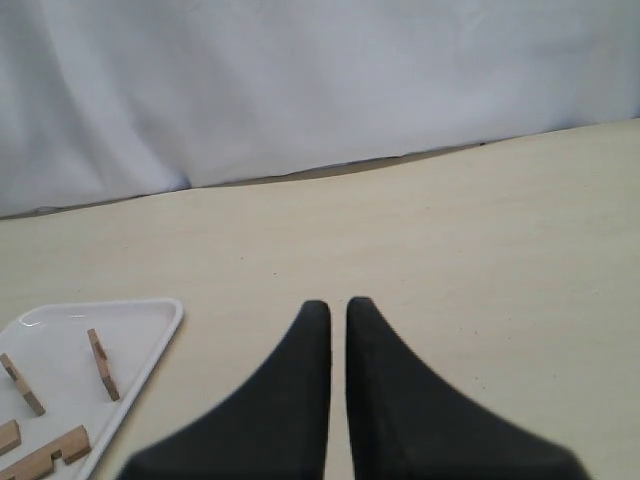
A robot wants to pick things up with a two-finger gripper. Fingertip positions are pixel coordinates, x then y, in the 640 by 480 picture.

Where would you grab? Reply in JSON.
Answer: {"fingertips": [[87, 376], [121, 358]]}

